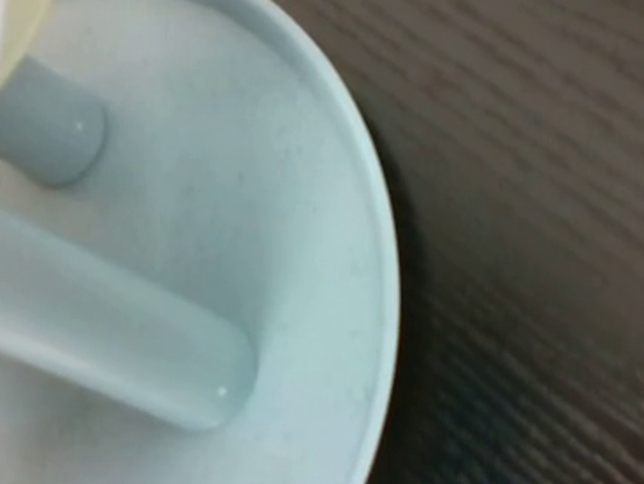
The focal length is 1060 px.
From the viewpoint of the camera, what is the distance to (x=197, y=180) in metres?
0.232

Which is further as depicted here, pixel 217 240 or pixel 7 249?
pixel 217 240

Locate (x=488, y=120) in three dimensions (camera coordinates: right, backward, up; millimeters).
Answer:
(34, -220, 25)

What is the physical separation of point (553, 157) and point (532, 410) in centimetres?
5.2

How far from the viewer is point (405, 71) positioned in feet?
0.757

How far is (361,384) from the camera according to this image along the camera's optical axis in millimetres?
202

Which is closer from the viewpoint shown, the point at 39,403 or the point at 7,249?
the point at 7,249

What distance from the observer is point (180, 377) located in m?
0.196

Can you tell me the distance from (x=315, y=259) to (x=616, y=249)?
0.058 metres

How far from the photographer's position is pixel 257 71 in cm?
23.5

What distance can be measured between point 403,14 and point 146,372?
99 millimetres

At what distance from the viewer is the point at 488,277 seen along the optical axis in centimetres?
20.7

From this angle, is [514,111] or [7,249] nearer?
[7,249]

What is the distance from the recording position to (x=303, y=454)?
0.202m

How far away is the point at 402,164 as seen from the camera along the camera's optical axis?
0.222 metres

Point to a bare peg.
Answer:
[74, 322]

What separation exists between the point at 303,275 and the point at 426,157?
3.6 cm

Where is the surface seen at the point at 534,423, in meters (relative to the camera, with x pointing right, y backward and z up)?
(0.039, -0.194, -0.033)
